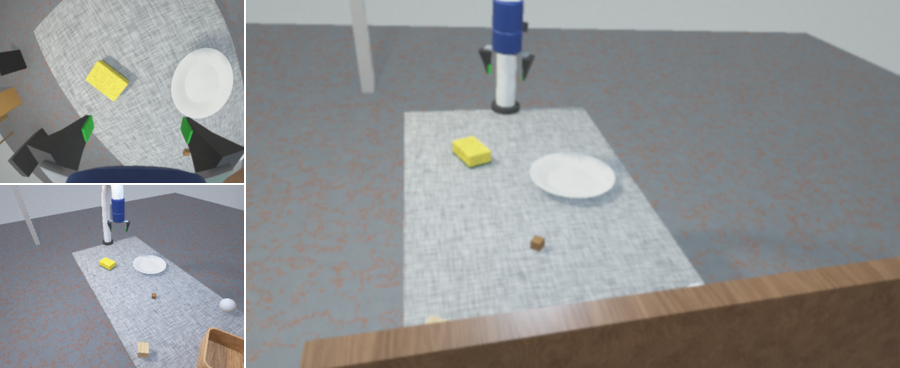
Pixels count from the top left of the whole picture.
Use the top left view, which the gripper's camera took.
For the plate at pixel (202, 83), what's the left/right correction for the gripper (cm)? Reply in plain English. In the left-right direction, the plate at pixel (202, 83) is displaced from the claw by 19.0 cm to the right.
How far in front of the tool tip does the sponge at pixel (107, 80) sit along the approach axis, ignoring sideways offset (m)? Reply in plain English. The approach depth from the fingertips to the sponge at pixel (107, 80) is about 0.198 m.
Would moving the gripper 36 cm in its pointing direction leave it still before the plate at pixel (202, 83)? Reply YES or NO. NO
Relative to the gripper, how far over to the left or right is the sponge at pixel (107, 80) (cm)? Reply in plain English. Centering the tool tip on the sponge at pixel (107, 80) calls for a sideways translation of 7.6 cm to the left.
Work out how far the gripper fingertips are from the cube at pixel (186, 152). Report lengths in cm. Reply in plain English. The cube at pixel (186, 152) is located 40.0 cm from the end effector's fingertips.
